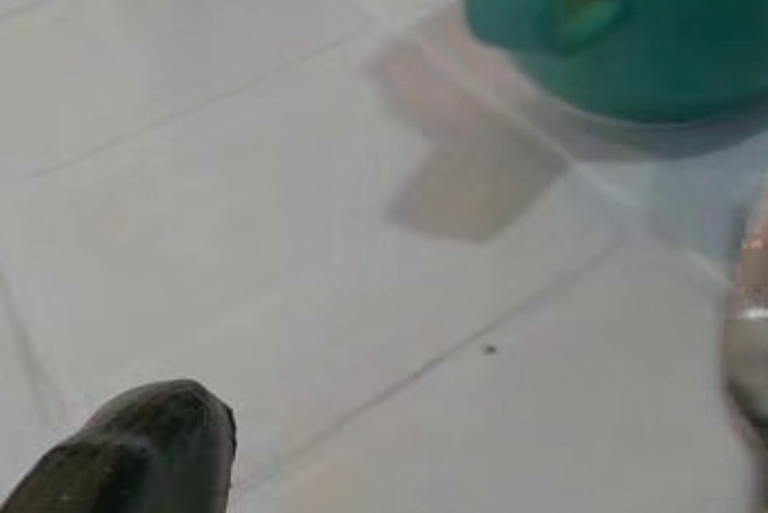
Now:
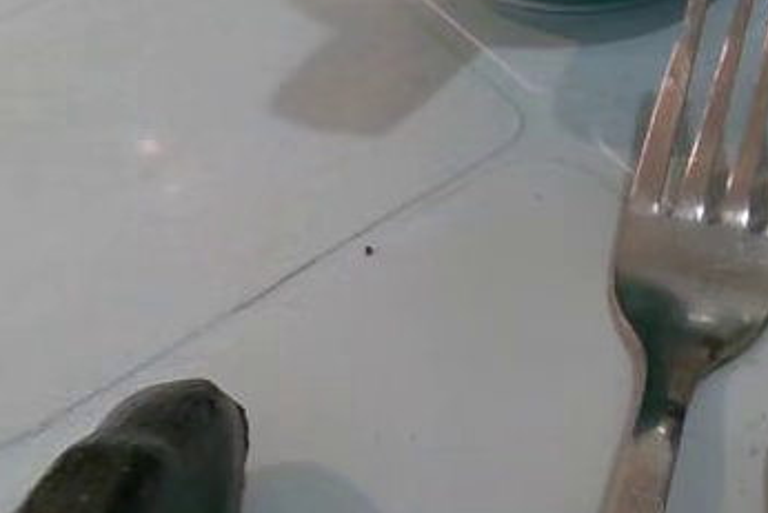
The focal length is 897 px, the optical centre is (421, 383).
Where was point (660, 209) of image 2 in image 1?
[764, 315]
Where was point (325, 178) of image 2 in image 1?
[442, 281]
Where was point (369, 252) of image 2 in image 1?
[490, 350]
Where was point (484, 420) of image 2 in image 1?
[610, 505]
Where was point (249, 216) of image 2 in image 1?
[376, 316]
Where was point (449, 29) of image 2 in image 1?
[542, 144]
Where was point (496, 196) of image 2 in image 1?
[600, 298]
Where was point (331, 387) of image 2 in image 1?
[467, 474]
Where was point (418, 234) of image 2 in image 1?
[532, 333]
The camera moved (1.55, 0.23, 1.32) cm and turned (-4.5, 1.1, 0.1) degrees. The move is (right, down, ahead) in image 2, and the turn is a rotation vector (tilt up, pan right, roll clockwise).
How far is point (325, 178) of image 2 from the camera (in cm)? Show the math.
Same point in image 1: (442, 281)
Lens distortion: small
With the camera's turn undone = (442, 281) rotated by (4.5, -1.1, -0.1) degrees = (425, 209)
Shift in x = 425 - 325 = 100 px
Pixels from centre = 425 - 421 = 4 px
Depth = (focal length * move right - pixels from centre * move ahead) / shift = (897 * 1.55 - 4 * 1.32) / 100 = (1390.35 - 5.28) / 100 = 1385.07 / 100 = 13.9 cm
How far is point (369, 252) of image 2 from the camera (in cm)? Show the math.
Same point in image 1: (490, 350)
Lens distortion: small
With the camera's turn undone = (490, 350) rotated by (4.5, -1.1, -0.1) degrees = (473, 279)
Shift in x = 473 - 369 = 104 px
Pixels from centre = 473 - 421 = 52 px
Depth = (focal length * move right - pixels from centre * move ahead) / shift = (897 * 1.55 - 52 * 1.32) / 104 = (1390.35 - 68.64) / 104 = 1321.71 / 104 = 12.7 cm
